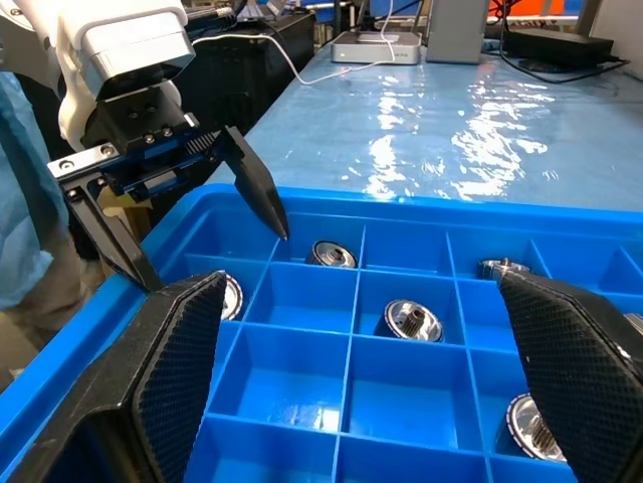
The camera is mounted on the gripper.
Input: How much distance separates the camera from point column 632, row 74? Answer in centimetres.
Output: 78.0 centimetres.
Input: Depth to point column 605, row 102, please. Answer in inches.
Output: 25.2 inches.
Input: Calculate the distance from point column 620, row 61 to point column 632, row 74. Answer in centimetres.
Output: 4.9 centimetres.
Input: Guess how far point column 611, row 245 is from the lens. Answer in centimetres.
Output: 23.9 centimetres.
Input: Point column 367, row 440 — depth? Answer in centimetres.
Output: 14.6 centimetres.
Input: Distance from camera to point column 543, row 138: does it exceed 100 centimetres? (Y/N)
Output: N.
